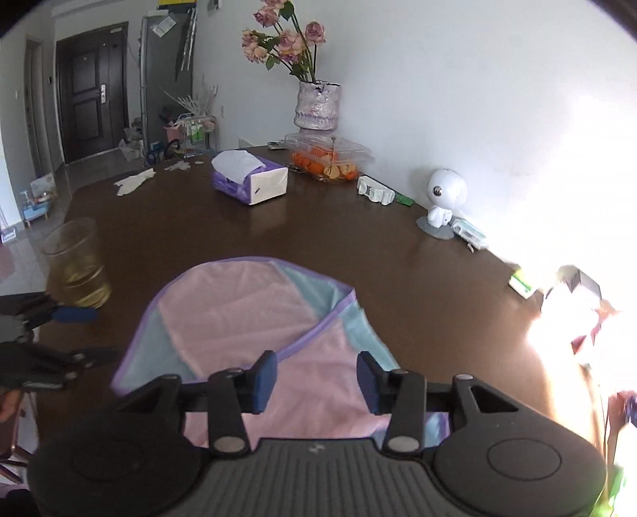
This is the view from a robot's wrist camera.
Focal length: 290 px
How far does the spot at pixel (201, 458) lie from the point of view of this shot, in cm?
That's 5.0 centimeters.
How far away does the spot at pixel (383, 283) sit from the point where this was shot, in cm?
The camera is 42.9 centimeters from the spot at pixel (383, 283).
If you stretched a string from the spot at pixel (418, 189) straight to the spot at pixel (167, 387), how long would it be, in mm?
That's roughly 720 millimeters.
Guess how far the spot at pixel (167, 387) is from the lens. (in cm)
The depth is 7.8 centimeters.
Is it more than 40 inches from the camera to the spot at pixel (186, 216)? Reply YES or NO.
NO
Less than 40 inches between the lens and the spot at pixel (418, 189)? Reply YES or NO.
YES
